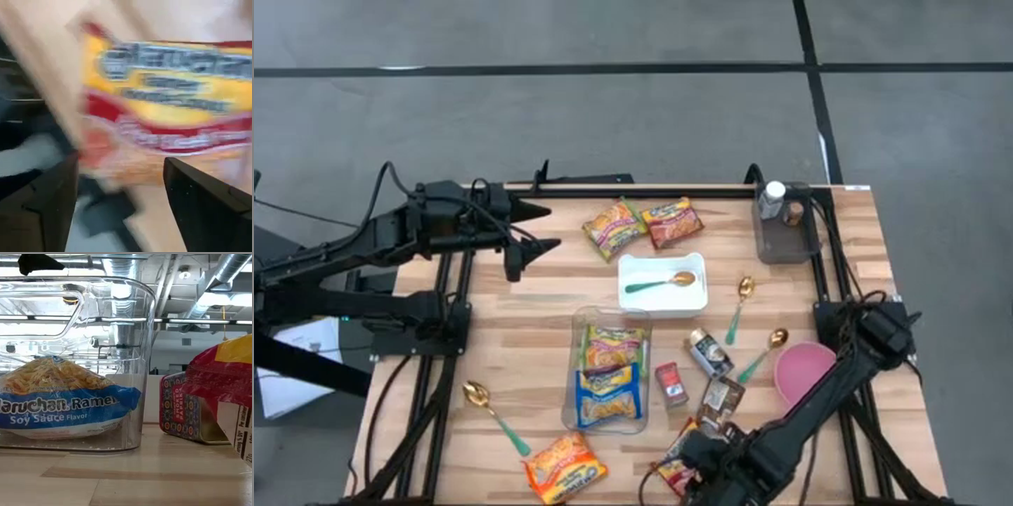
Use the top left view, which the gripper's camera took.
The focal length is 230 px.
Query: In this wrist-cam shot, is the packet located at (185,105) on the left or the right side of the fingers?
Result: right
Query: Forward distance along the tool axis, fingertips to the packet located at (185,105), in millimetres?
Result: 34 millimetres
